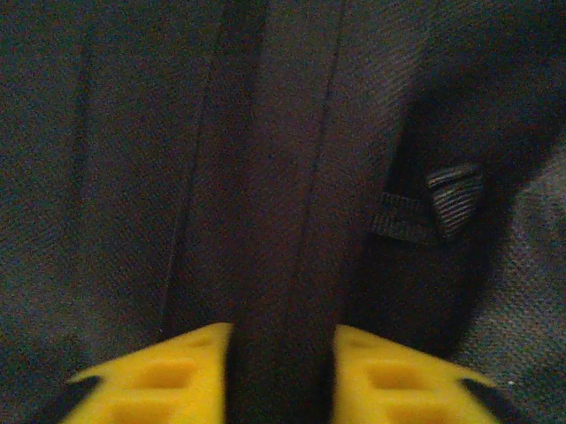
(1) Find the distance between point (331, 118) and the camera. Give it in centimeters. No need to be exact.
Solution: 6
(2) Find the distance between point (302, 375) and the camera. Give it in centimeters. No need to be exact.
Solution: 7
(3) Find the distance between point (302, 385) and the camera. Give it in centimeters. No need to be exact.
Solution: 7
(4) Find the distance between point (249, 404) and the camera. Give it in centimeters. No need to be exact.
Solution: 7
